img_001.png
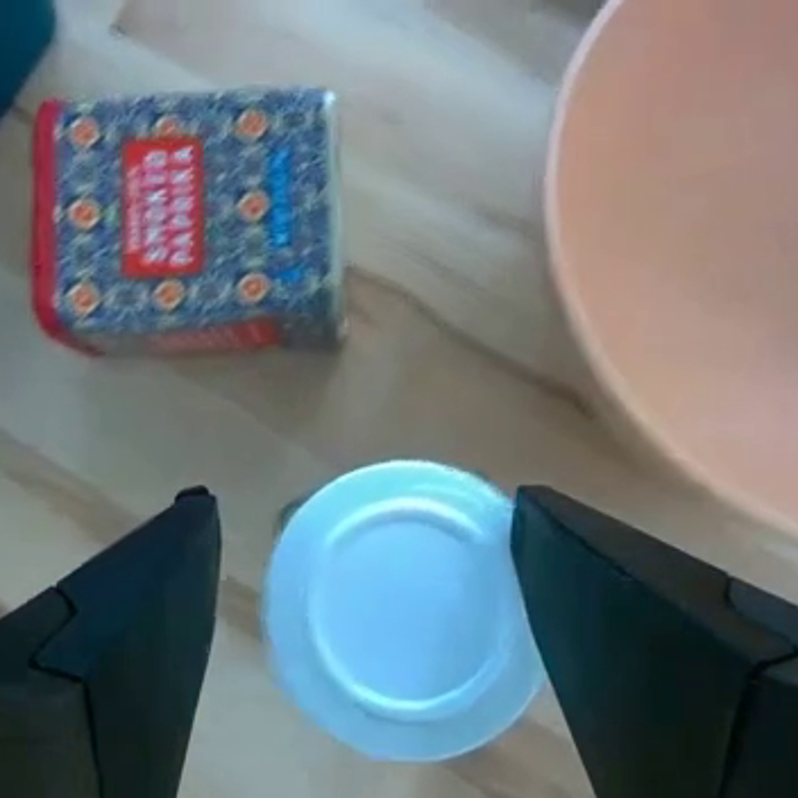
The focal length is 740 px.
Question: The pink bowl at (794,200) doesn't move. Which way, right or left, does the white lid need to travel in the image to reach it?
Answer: right

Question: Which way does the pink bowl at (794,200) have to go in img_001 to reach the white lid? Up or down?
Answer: down

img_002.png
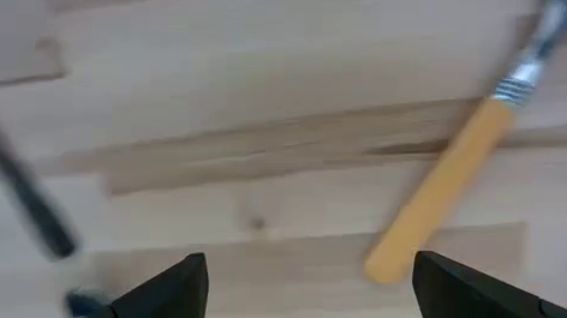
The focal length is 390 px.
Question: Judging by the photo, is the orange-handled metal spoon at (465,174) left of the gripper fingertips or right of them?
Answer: right

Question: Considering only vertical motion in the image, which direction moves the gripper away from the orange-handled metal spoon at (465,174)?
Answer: down

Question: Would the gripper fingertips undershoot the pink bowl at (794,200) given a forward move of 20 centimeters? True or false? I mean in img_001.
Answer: false

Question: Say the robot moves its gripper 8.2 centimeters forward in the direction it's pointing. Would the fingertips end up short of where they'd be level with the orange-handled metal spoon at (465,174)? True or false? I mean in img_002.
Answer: false

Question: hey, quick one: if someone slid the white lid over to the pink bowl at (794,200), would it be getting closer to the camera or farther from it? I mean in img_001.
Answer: farther

